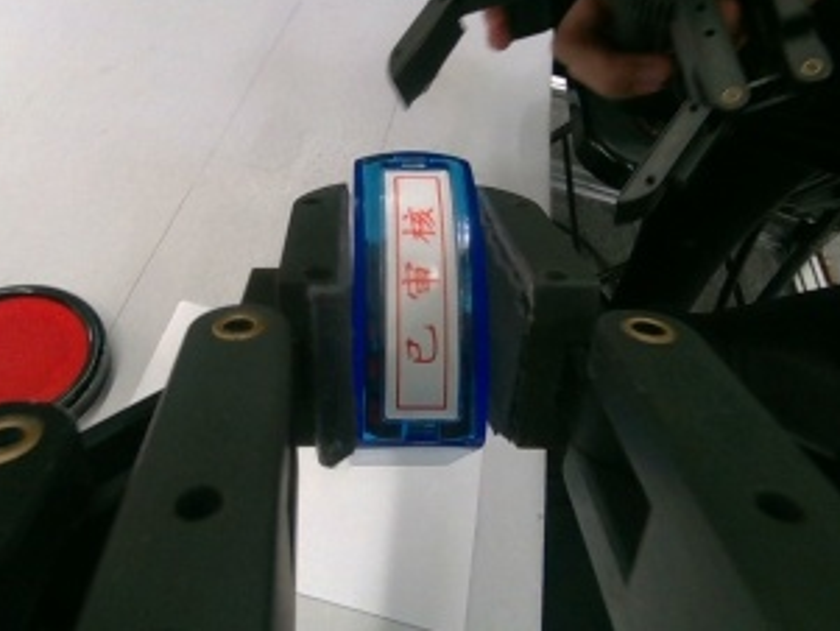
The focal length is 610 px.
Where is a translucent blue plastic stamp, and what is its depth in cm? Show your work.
Pixel: (420, 269)
Edge pixels: (420, 154), (420, 445)
Size in the image = 445 − 154 = 291 px
Actual size ≈ 4.7 cm
Depth = focal length × actual size / size in the image = 610 × 4.7 / 291 = 9.9 cm
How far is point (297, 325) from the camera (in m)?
0.085
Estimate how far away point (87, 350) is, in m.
0.245
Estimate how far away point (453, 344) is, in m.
0.089
